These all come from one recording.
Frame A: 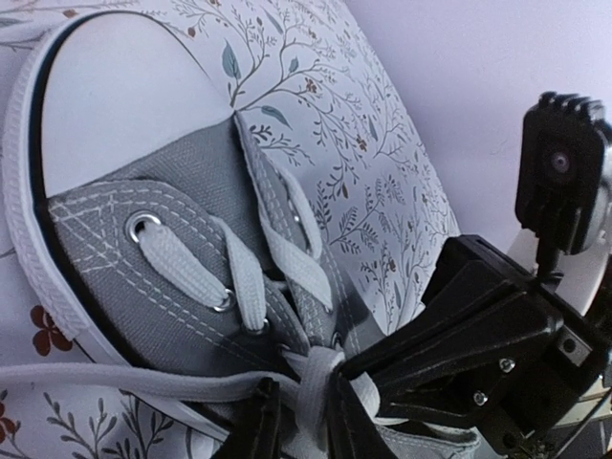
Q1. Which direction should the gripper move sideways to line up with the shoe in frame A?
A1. left

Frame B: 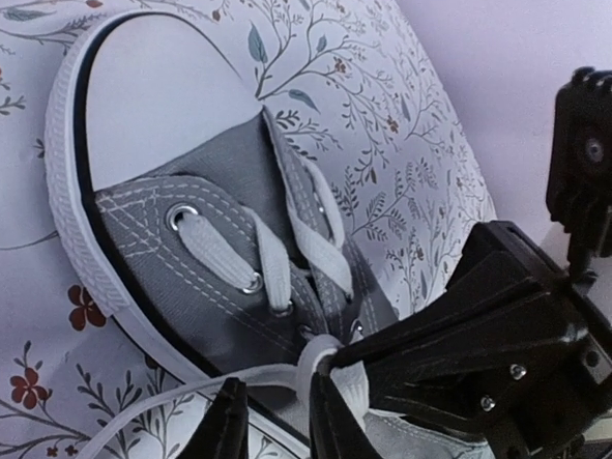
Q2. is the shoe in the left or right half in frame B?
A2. left

